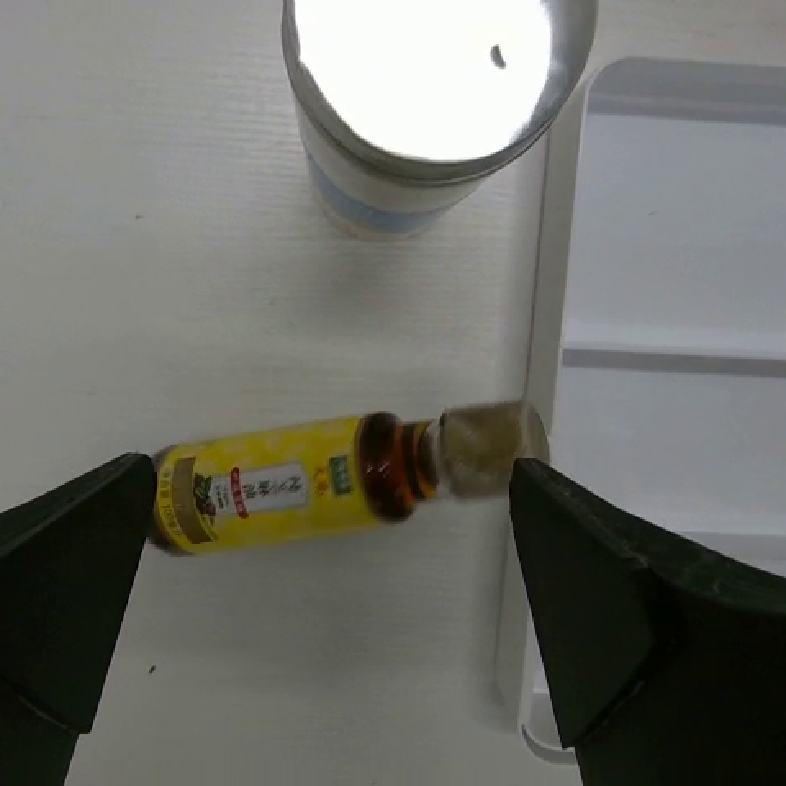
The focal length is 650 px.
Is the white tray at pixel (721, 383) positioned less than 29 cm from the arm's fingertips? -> yes
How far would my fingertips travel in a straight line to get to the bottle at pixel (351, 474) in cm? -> 5.6
